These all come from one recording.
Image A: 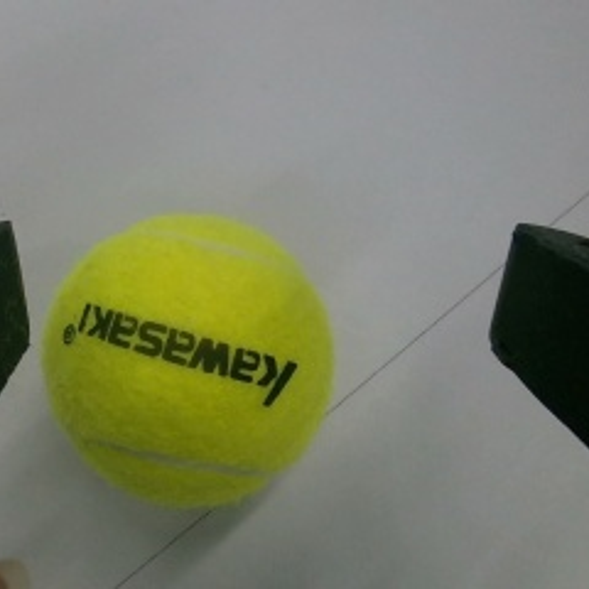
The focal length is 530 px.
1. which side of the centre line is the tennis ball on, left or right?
Left.
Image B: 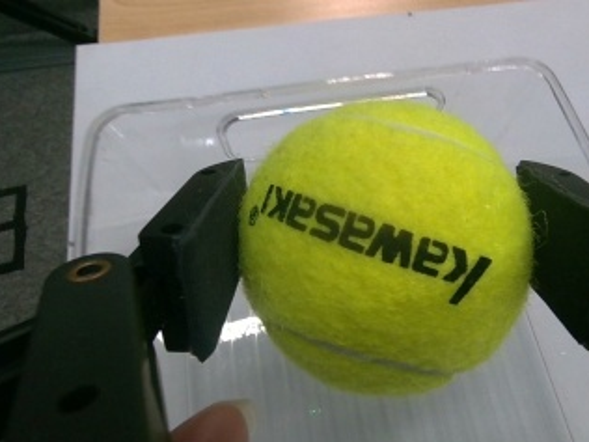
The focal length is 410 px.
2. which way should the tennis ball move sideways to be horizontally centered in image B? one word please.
Left.
